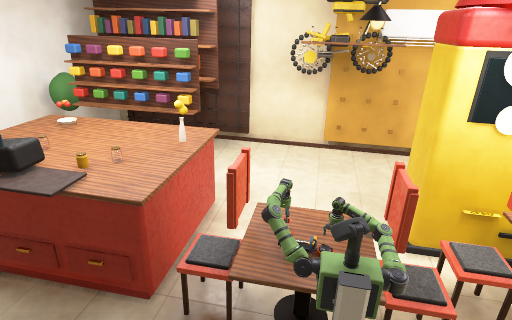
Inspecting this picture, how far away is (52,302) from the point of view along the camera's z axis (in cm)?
273.9

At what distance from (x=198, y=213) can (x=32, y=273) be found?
162.3cm

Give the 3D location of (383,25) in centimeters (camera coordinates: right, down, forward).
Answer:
(192.4, -203.0, 492.8)

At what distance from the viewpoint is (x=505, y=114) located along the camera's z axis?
9.084 ft

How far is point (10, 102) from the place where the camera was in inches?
179.24

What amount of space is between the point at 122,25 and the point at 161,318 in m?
4.40

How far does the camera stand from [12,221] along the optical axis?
9.104ft

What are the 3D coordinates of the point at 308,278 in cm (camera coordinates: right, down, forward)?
(32.8, 73.9, 203.7)

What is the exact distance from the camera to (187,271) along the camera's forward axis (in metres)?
2.44

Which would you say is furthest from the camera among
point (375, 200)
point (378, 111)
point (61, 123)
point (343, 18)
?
point (378, 111)

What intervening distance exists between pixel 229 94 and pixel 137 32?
1885mm

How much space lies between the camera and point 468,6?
108.27 inches

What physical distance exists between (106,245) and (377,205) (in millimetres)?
3321

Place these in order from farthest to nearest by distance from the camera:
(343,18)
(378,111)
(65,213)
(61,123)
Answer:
(378,111), (343,18), (61,123), (65,213)

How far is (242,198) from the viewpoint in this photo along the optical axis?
2.40m

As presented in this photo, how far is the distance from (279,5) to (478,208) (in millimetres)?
4364

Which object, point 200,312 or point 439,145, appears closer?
point 200,312

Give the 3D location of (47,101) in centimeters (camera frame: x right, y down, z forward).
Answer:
(-329.8, -92.5, 516.6)

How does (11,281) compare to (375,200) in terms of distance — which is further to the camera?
(375,200)

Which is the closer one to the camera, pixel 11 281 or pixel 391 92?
pixel 11 281

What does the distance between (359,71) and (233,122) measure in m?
2.49

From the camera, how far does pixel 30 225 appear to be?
2.75 meters

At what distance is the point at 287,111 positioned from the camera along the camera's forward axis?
247.88 inches
